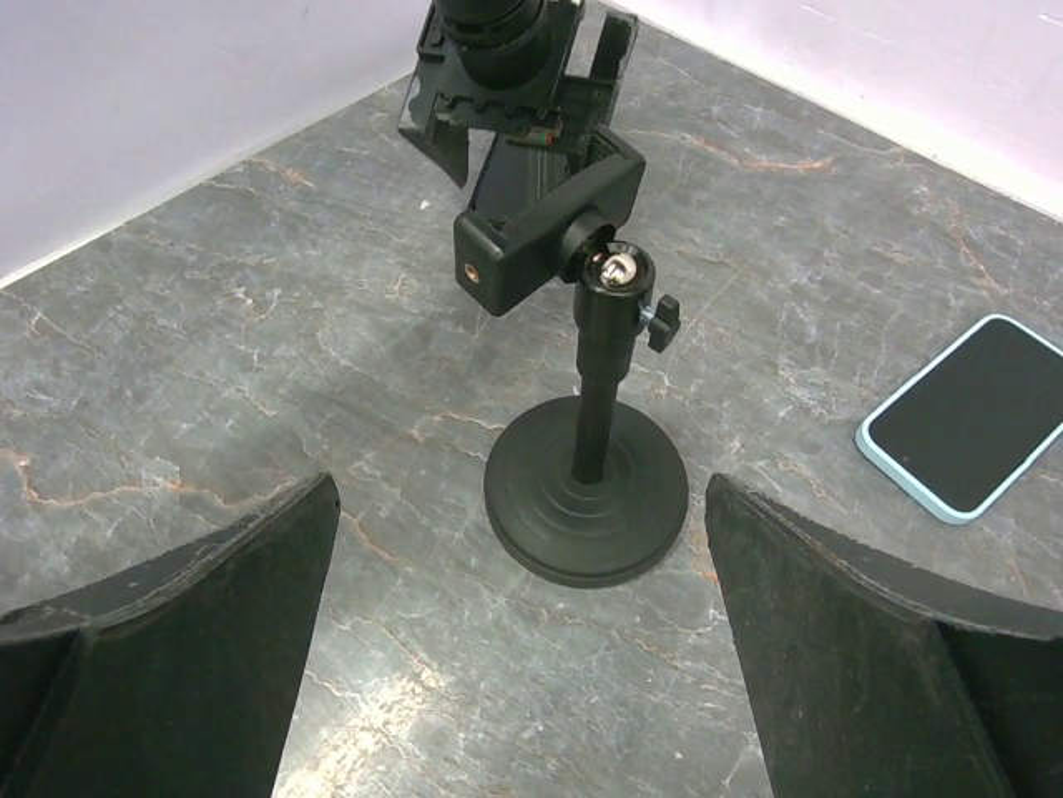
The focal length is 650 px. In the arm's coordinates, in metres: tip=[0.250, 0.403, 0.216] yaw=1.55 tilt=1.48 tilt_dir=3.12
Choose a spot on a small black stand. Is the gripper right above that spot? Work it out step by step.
Small black stand: pixel (585, 481)
Going straight down, the gripper lands at: (525, 683)
Gap right in the picture ≈ 0.032 m
Gap up in the picture ≈ 0.095 m
Picture right, in the arm's axes = (cos(yaw), sin(yaw)) = (cos(1.55), sin(1.55)) = (0.021, 1.000)
Picture up, in the arm's axes = (-sin(yaw), cos(yaw)) = (-1.000, 0.021)
Move = gap right × picture right + gap up × picture up = 0.032 × (0.021, 1.000) + 0.095 × (-1.000, 0.021) = (-0.094, 0.034) m
New position = tip + move = (0.250, 0.403) + (-0.094, 0.034) = (0.156, 0.437) m
Length of the move = √((-0.094)² + 0.034²) = 0.100 m
Lined up (within 0.02 m)? 0.100 ≥ 0.02, so no
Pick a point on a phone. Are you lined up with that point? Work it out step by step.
Phone: pixel (960, 431)
Going straight down, the gripper lands at: (525, 683)
Gap right in the picture ≈ 0.252 m
Gap up in the picture ≈ 0.129 m
Picture right, in the arm's axes = (cos(yaw), sin(yaw)) = (cos(1.55), sin(1.55)) = (0.021, 1.000)
Picture up, in the arm's axes = (-sin(yaw), cos(yaw)) = (-1.000, 0.021)
Move = gap right × picture right + gap up × picture up = 0.252 × (0.021, 1.000) + 0.129 × (-1.000, 0.021) = (-0.124, 0.255) m
New position = tip + move = (0.250, 0.403) + (-0.124, 0.255) = (0.126, 0.658) m
Length of the move = √((-0.124)² + 0.255²) = 0.284 m
Lined up (within 0.02 m)? 0.284 ≥ 0.02, so no
